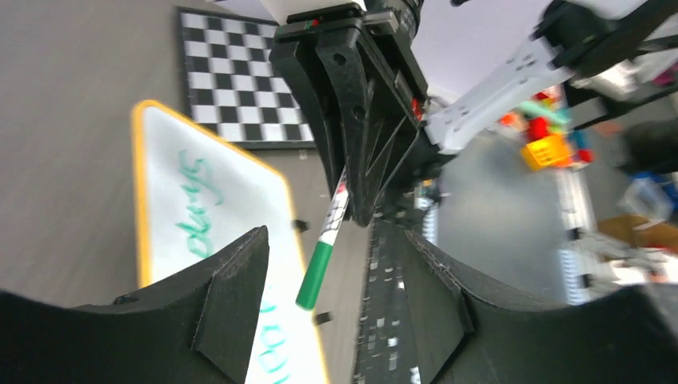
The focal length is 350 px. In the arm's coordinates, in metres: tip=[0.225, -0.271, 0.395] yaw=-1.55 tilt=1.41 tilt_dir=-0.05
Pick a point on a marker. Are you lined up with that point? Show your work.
Marker: at (309, 290)
Where the gripper would land if lowered vertically: (235, 340)
Gap right in the picture: about 0.012 m
Gap up in the picture: about -0.004 m
Picture right, in the arm's axes = (cos(yaw), sin(yaw)) = (cos(-1.55), sin(-1.55)) = (0.021, -1.000)
Picture up, in the arm's axes = (-sin(yaw), cos(yaw)) = (1.000, 0.021)
Move = gap right * picture right + gap up * picture up = 0.012 * (0.021, -1.000) + (-0.004) * (1.000, 0.021) = (-0.004, -0.012) m
Target = tip + move = (0.225, -0.271) + (-0.004, -0.012) = (0.221, -0.283) m
Length of the move = sqrt((-0.004)^2 + (-0.012)^2) = 0.013 m
Lined up (within 0.02 m)? 0.013 < 0.02, so yes
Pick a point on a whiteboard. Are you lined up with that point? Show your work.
Whiteboard: at (210, 194)
Where the gripper would land if lowered vertically: (235, 340)
Gap right in the picture: about -0.060 m
Gap up in the picture: about 0.119 m
Picture right, in the arm's axes = (cos(yaw), sin(yaw)) = (cos(-1.55), sin(-1.55)) = (0.021, -1.000)
Picture up, in the arm's axes = (-sin(yaw), cos(yaw)) = (1.000, 0.021)
Move = gap right * picture right + gap up * picture up = -0.060 * (0.021, -1.000) + 0.119 * (1.000, 0.021) = (0.118, 0.062) m
Target = tip + move = (0.225, -0.271) + (0.118, 0.062) = (0.343, -0.209) m
Length of the move = sqrt(0.118^2 + 0.062^2) = 0.133 m
Lined up (within 0.02 m)? 0.133 >= 0.02, so no
